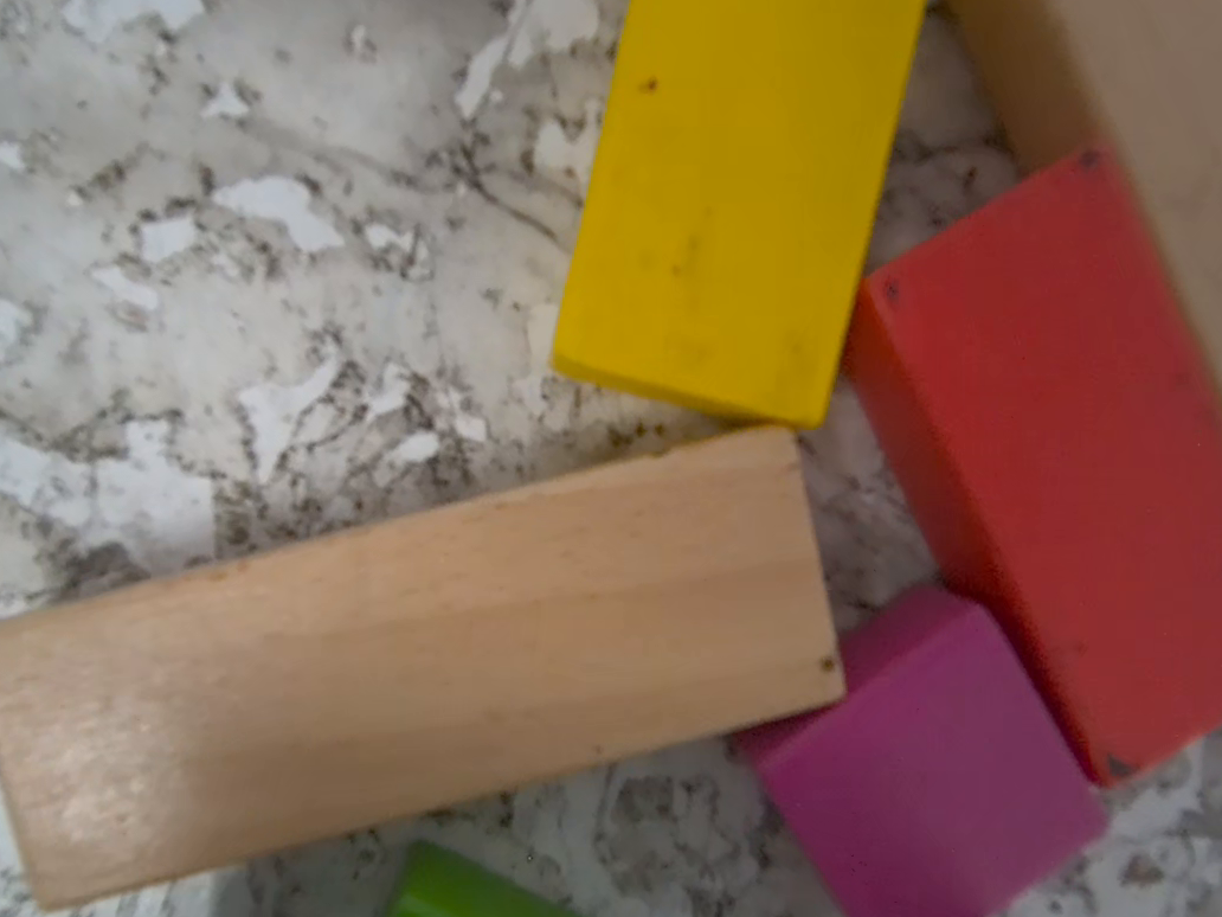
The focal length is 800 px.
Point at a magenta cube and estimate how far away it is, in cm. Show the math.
Position in the image: (931, 793)
Endpoints: (805, 851), (1040, 699)
Apparent span = √((1040 - 805)² + (851 - 699)²) = 280 px
Real span ≈ 3.0 cm
Depth = focal length · real span / apparent span = 800 · 3.0 / 280 = 8.6 cm
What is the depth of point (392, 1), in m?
0.093
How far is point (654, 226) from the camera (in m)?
0.082
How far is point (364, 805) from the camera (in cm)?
8.6
